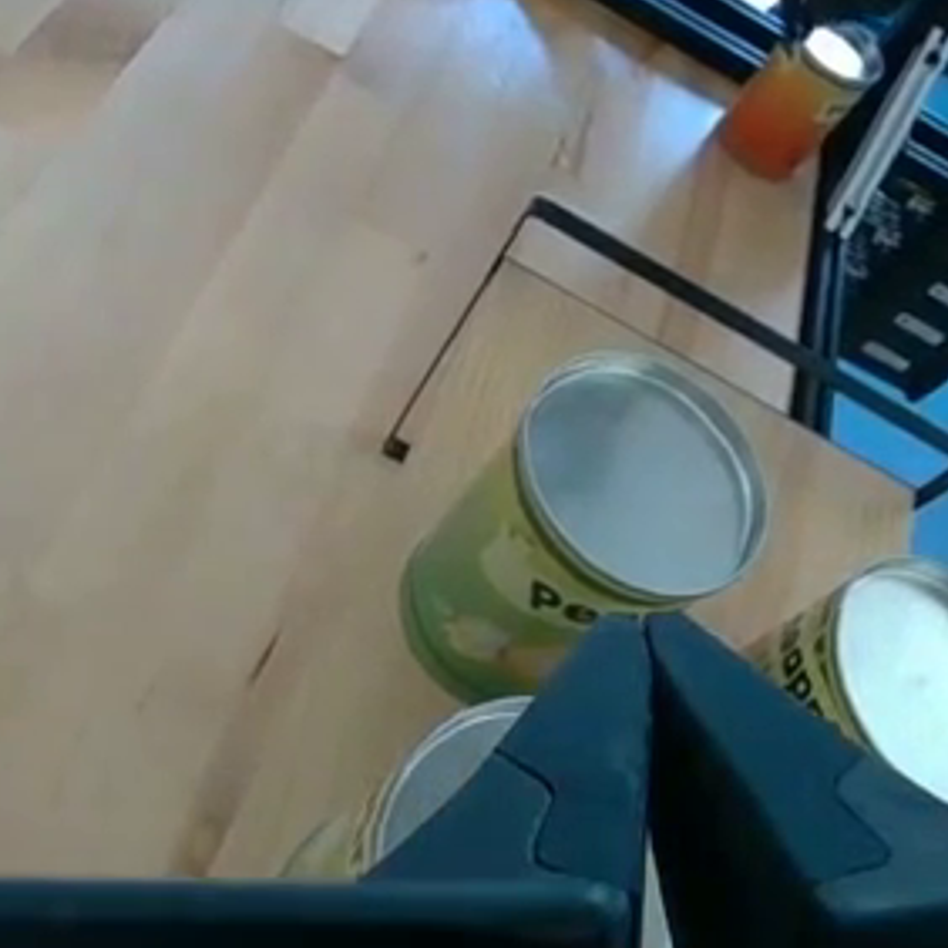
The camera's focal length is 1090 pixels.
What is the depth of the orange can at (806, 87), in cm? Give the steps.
True span ≈ 11.2 cm
Edges: (740, 162), (858, 29)
Span in the image = √((858 − 740)² + (162 − 29)²) = 178 px
Distance = focal length × true span ÷ span in the image = 1090 × 11.2 ÷ 178 = 68.6 cm
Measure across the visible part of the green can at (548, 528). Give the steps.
True span ≈ 11.4 cm
Edges: (402, 610), (738, 424)
Span in the image = √((738 − 402)² + (610 − 424)²) = 384 px
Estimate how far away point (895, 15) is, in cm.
74.9
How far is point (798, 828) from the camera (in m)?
0.06
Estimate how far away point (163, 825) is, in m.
0.41
